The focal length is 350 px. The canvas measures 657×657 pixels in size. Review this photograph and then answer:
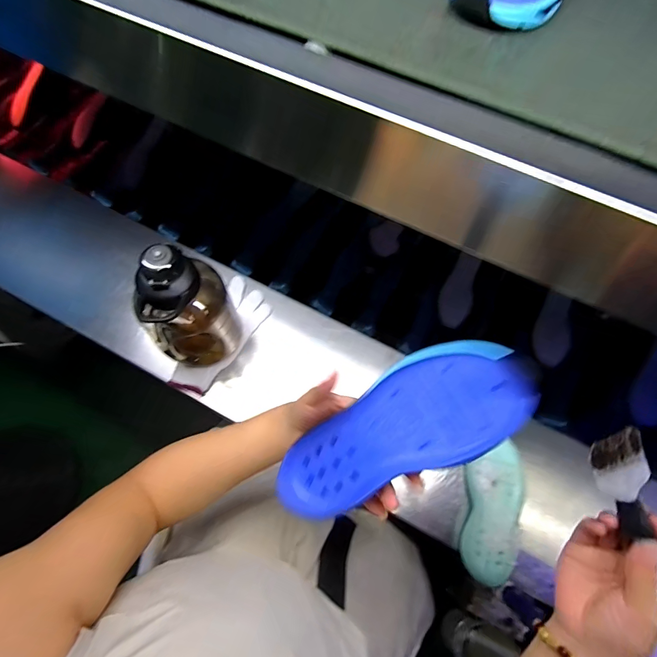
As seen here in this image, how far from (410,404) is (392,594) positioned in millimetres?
341

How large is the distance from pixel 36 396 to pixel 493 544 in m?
1.459

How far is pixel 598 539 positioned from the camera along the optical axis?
300 mm

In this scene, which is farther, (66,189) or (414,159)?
(66,189)

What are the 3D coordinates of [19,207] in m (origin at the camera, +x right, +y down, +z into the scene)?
(-0.589, -0.230, 0.671)

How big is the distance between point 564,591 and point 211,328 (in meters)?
0.477

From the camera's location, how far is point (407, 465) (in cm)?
27.4

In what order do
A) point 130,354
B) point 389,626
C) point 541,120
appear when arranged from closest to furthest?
point 541,120
point 389,626
point 130,354

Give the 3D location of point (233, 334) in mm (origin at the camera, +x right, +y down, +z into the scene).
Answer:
(-157, 9, 579)

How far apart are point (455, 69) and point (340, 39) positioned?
4.04 inches

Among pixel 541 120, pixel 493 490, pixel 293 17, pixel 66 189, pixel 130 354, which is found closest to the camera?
pixel 541 120

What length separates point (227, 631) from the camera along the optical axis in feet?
0.663

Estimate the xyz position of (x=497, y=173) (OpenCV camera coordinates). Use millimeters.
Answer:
(288, -265, 600)

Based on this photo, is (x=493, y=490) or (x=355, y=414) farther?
(x=493, y=490)

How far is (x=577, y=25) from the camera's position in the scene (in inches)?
12.71

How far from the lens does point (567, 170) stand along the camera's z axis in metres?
0.242

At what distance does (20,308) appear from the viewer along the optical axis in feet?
2.962

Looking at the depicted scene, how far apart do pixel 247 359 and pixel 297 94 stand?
40.8 cm

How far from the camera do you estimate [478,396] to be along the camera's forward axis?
0.855 ft

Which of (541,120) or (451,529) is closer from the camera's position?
(541,120)

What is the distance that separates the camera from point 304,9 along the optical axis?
32.0 centimetres

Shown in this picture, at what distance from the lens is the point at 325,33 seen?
30.6 cm

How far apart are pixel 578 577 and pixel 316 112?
59.7 cm
